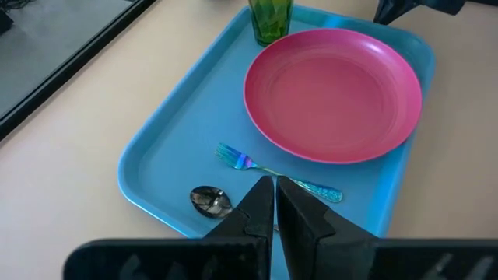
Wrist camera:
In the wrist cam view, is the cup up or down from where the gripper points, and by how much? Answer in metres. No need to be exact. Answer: up: 0.11
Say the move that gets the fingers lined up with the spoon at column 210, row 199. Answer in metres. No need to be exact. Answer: left: 0.06, down: 0.13
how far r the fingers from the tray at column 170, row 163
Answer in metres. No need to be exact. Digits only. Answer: 0.29
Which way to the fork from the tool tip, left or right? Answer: left
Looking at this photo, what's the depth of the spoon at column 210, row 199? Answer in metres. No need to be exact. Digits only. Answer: 0.33
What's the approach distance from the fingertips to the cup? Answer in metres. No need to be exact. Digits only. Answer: 0.35
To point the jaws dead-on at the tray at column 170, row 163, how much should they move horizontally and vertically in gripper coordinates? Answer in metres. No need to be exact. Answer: left: 0.13, down: 0.10
